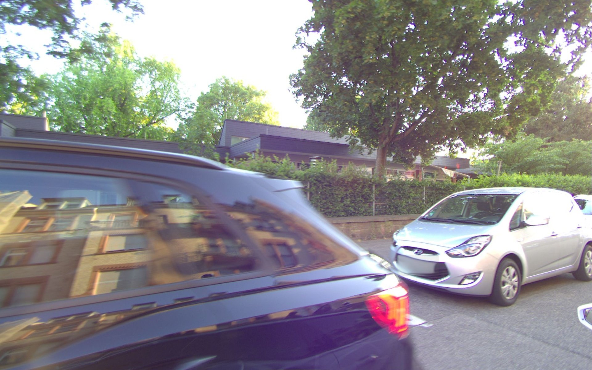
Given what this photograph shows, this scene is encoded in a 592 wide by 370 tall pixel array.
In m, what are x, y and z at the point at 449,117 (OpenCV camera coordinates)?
(5.26, -2.33, 10.55)

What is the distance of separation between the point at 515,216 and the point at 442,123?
720cm

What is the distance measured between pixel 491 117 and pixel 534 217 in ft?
33.3

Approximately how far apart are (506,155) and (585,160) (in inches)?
434

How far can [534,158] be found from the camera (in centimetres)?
2081

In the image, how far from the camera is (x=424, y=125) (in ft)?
37.4

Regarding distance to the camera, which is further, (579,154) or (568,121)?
(568,121)

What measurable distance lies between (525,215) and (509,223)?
236mm

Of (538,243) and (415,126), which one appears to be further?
(415,126)

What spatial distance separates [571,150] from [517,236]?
2715 cm

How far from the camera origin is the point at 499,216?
4.39m

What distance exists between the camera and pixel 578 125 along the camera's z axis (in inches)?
1404

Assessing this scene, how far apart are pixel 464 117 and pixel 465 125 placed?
312mm

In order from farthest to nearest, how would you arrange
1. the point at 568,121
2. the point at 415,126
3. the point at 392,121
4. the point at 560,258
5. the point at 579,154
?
the point at 568,121
the point at 579,154
the point at 415,126
the point at 392,121
the point at 560,258

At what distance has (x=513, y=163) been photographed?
21.2 metres

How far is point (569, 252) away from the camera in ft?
16.9

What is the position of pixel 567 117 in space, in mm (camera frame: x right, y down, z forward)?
(34229, -8462, 38613)

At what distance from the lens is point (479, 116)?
11.6 metres

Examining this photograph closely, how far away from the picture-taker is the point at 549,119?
3542cm

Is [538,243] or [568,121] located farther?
[568,121]

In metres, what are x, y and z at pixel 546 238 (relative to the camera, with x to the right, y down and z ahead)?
(3.83, 0.76, 4.68)

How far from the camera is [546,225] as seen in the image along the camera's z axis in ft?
15.8

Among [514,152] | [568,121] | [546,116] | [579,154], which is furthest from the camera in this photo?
[568,121]
